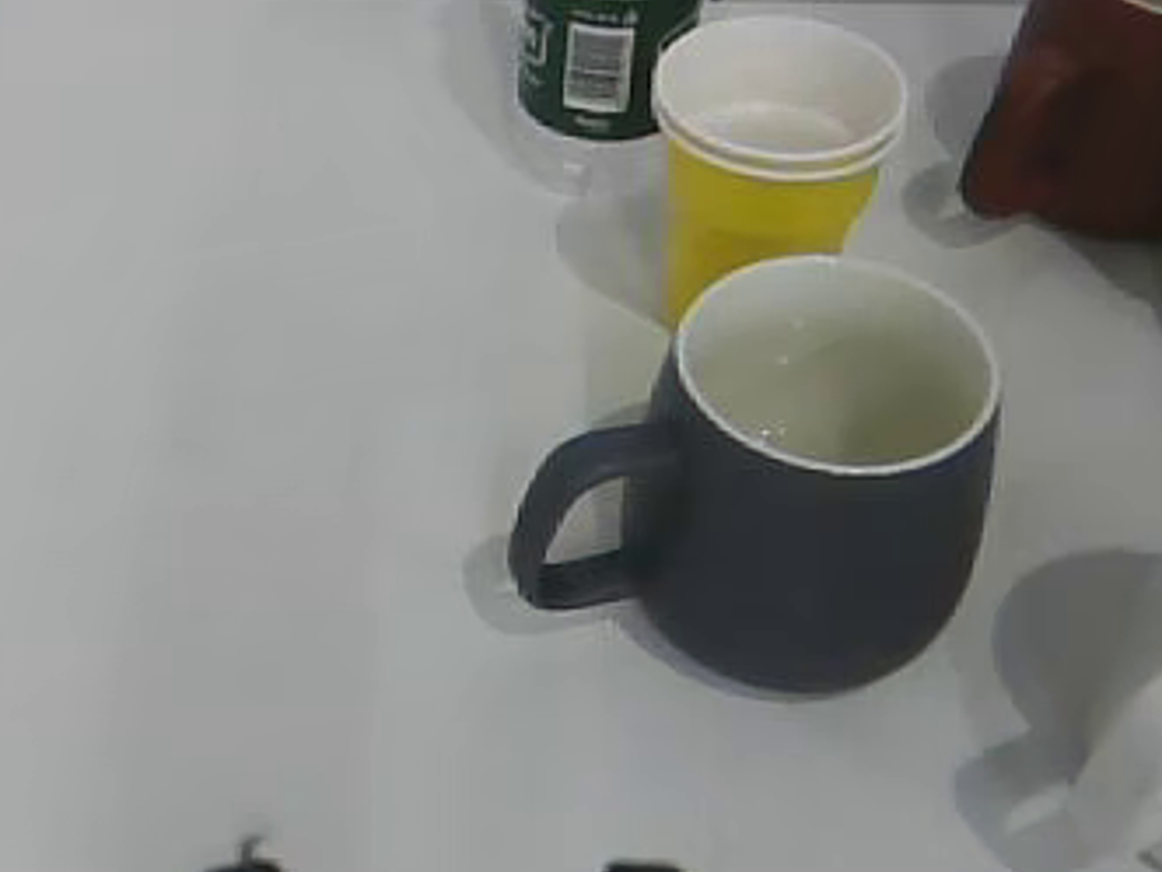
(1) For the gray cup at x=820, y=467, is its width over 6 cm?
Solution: yes
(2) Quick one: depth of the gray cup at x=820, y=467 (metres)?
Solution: 0.384 m
